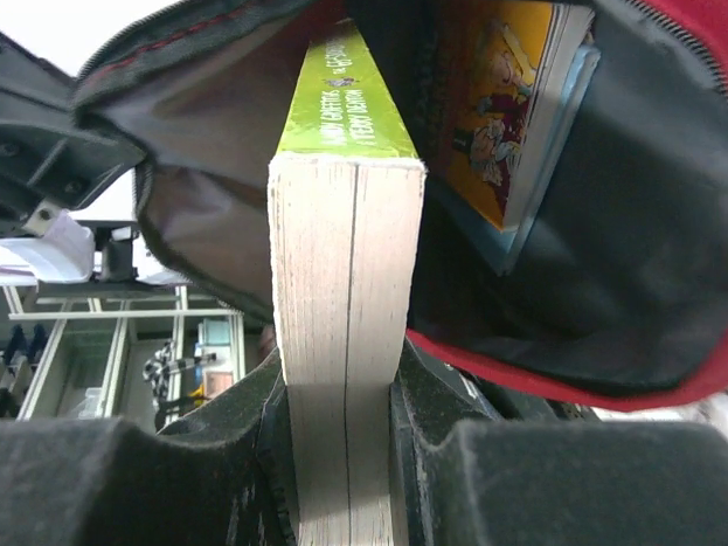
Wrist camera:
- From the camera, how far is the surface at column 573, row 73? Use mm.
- Maybe 223 millimetres.
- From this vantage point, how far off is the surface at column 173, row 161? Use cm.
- Close to 20.7 centimetres.
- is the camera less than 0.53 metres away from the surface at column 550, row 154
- Yes.
